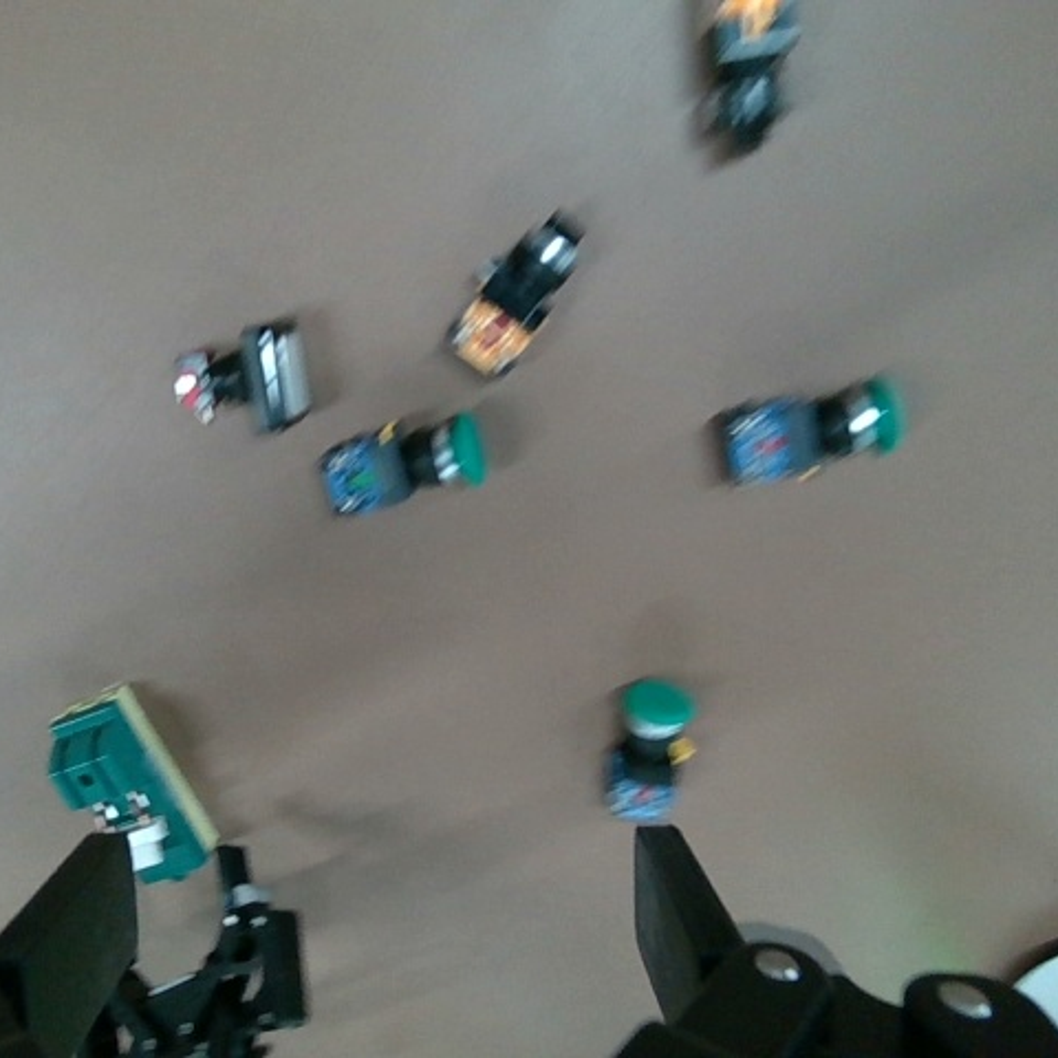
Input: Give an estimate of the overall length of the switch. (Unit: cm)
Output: 12.2
